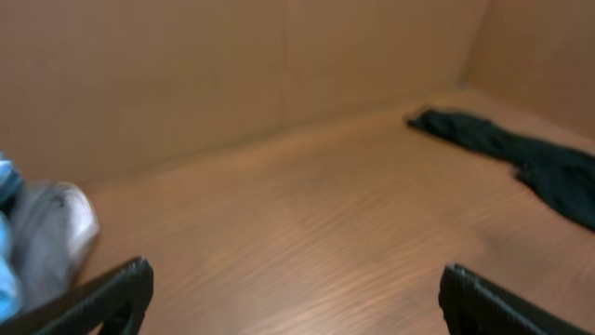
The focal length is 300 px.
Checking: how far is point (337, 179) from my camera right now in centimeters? 59.8 centimeters
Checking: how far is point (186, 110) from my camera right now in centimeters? 56.5 centimeters
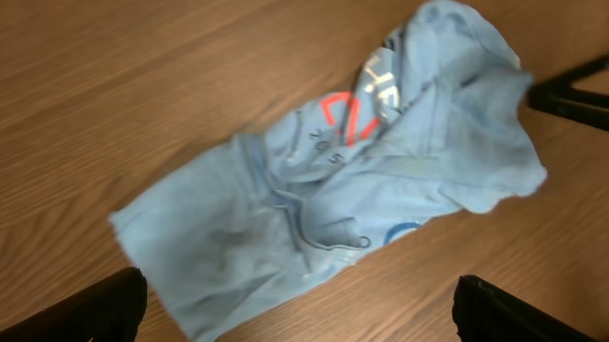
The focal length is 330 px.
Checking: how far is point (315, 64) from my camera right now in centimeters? 36.0 centimeters
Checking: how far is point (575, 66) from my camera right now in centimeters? 41.0 centimeters
